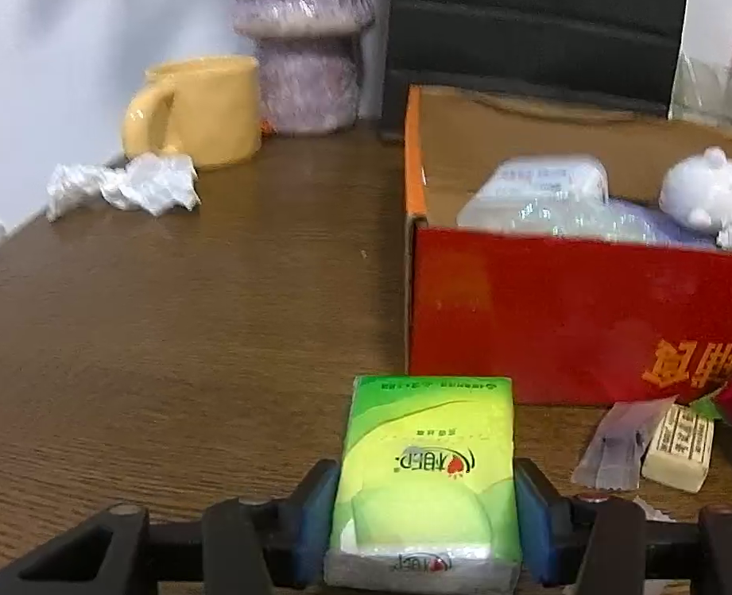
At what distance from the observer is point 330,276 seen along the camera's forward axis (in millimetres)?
300

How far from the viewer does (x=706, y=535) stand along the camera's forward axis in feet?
0.257

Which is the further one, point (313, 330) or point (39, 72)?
point (39, 72)

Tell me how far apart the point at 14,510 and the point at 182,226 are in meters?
0.221

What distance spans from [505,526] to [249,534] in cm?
6.5

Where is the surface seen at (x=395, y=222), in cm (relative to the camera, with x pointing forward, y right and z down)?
(35.7, 1.7, -4.5)

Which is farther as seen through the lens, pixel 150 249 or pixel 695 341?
pixel 150 249

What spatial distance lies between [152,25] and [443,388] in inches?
24.43

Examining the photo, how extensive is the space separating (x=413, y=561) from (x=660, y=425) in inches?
4.36

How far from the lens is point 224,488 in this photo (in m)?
0.179

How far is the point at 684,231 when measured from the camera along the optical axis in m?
0.334

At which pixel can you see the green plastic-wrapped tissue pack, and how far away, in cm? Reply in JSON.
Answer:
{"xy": [426, 479], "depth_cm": 13.9}

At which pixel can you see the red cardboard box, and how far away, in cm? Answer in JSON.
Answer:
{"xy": [692, 320], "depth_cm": 18.2}

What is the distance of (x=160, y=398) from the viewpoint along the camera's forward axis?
0.217 metres

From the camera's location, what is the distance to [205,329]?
257mm

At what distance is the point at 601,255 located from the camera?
0.561 ft

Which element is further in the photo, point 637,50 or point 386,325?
point 637,50

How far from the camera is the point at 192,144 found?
438 mm

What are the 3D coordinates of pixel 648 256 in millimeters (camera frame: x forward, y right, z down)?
(170, 87, -13)
